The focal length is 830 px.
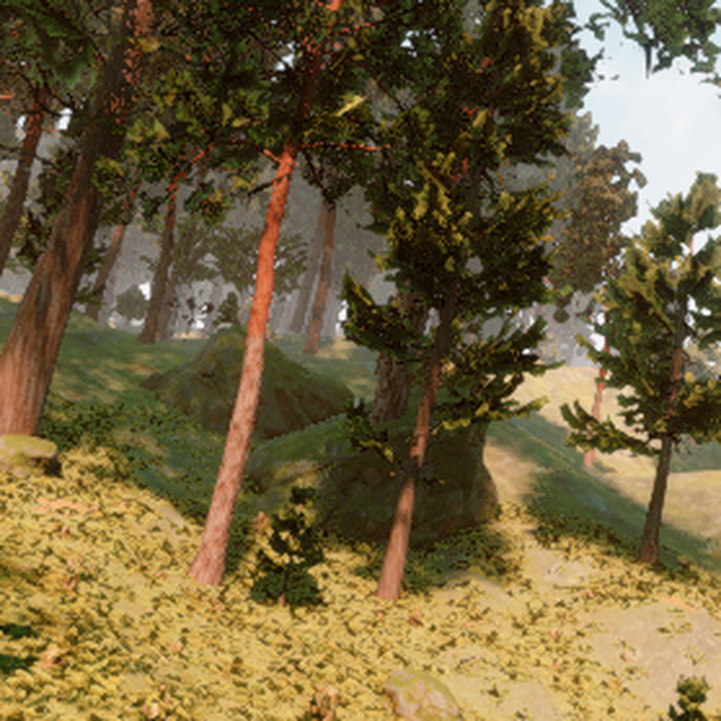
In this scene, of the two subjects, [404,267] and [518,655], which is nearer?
[518,655]

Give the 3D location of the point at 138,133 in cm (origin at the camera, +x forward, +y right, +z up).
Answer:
(2432, -655, 681)

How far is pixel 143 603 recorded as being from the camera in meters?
21.0

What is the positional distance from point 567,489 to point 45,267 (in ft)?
88.1

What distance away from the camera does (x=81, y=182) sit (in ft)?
97.0

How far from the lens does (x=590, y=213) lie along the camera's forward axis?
190 ft

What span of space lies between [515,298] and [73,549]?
16040 millimetres

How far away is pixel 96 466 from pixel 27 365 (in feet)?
15.5

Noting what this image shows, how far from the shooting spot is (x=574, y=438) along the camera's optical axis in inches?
1397

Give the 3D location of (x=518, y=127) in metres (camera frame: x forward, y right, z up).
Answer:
(28.77, 5.65, 8.36)

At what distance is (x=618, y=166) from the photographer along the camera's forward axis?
5945 centimetres

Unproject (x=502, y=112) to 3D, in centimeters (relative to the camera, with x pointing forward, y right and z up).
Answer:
(2965, 526, 919)

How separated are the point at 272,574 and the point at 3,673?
41.0 feet

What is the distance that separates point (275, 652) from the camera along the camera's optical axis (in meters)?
20.8

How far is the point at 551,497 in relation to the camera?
40321 mm

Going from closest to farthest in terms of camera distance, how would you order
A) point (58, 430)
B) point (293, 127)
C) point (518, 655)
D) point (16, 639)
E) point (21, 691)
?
point (21, 691) < point (16, 639) < point (518, 655) < point (293, 127) < point (58, 430)

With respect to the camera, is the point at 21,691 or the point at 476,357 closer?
the point at 21,691

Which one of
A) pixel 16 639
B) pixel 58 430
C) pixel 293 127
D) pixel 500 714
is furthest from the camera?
pixel 58 430

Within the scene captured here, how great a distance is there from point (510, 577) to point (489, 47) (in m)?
19.5

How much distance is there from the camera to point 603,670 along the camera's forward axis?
26.0 metres

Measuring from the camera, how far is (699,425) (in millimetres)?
32421

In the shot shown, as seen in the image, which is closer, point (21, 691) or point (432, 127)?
point (21, 691)

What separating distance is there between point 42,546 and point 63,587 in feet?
8.33
